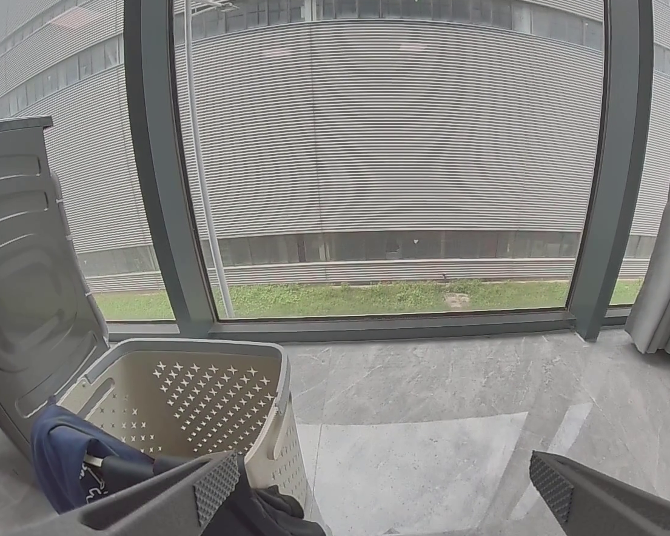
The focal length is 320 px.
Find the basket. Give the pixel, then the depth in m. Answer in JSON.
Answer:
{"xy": [194, 395], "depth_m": 0.591}

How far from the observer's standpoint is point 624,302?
101.2 centimetres

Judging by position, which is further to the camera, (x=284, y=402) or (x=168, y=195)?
(x=168, y=195)

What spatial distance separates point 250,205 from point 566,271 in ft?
3.912

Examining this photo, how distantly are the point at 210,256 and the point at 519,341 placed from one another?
1165 mm

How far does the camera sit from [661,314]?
722 millimetres

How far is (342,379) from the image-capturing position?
926mm

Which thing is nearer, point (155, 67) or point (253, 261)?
point (155, 67)

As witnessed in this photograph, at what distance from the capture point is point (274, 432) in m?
0.385

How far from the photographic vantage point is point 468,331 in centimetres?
106.2

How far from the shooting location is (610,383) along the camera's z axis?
28.71 inches

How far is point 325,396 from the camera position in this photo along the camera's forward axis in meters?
0.863

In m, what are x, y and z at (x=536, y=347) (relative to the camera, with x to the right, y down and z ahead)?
(0.708, 0.276, 0.957)

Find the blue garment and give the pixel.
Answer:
(65, 456)

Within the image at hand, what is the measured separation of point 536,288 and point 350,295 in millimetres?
727

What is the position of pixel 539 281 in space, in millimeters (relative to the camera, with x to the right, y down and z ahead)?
(779, 39, 1060)

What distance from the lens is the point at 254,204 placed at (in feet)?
3.411

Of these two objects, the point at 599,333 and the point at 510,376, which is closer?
the point at 510,376

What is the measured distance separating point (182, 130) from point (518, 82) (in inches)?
42.16
